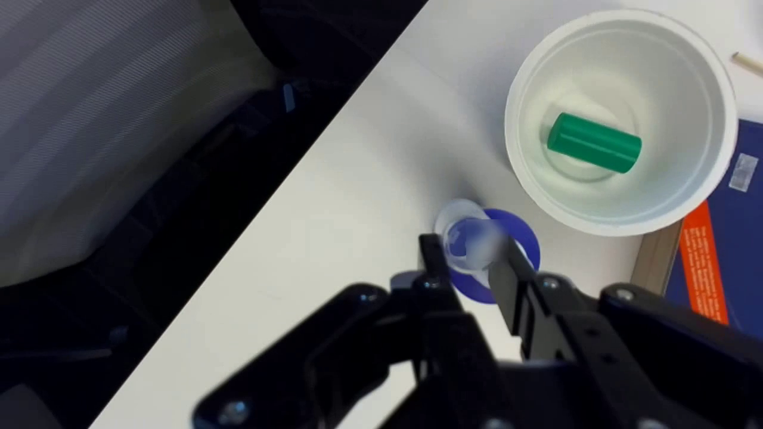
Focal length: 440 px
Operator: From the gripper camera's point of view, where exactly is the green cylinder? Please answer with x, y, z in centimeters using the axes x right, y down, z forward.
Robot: (15.9, -5.5, 33.3)
